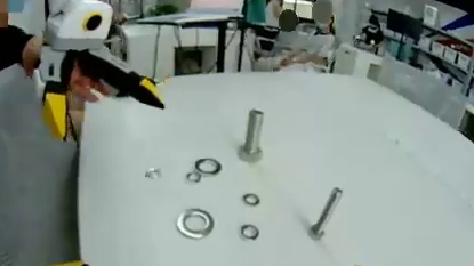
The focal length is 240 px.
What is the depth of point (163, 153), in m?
0.326
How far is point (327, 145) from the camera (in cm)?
37.3
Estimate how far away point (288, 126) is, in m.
0.414
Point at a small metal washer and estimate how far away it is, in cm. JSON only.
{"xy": [191, 232], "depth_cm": 22.8}
